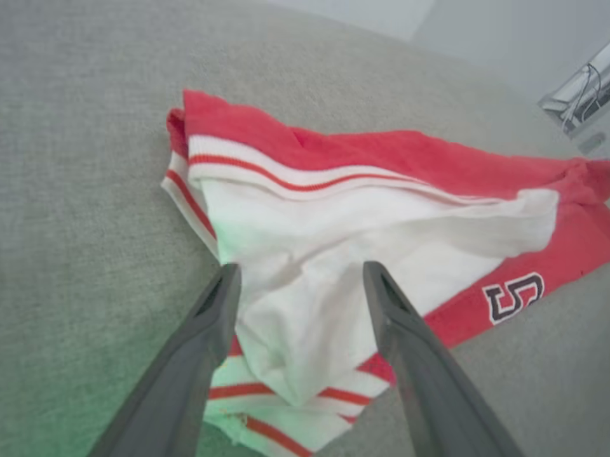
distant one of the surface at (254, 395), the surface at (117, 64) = surface at (117, 64)
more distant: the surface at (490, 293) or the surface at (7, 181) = surface at (490, 293)
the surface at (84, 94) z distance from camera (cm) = 14.4
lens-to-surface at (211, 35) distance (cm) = 20.5
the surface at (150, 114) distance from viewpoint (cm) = 15.2
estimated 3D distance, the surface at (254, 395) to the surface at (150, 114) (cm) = 13.6
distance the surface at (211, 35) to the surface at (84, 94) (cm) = 10.0
